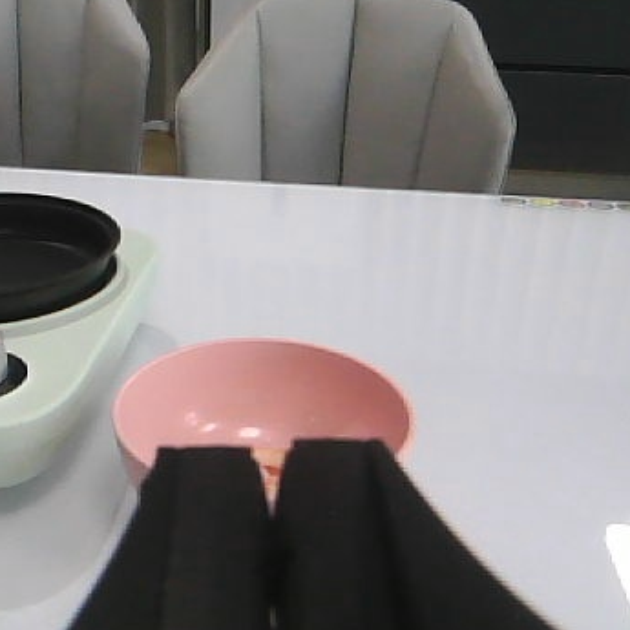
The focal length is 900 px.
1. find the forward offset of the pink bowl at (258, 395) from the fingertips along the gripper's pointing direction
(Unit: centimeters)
29.3 centimeters
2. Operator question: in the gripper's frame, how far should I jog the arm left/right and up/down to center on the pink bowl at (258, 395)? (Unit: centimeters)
left 0.2 centimeters and down 14.3 centimeters
